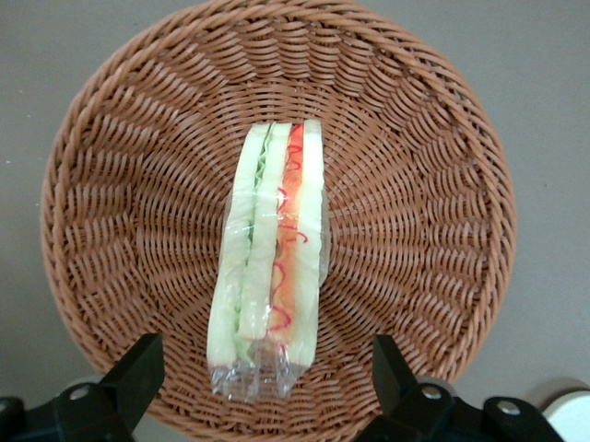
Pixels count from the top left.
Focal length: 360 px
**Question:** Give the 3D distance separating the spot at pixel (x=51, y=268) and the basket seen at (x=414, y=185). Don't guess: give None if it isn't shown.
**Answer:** Roughly 24.8 centimeters.

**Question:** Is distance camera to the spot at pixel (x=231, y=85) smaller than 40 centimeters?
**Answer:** Yes.

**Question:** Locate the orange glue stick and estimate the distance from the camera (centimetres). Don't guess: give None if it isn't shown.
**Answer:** None

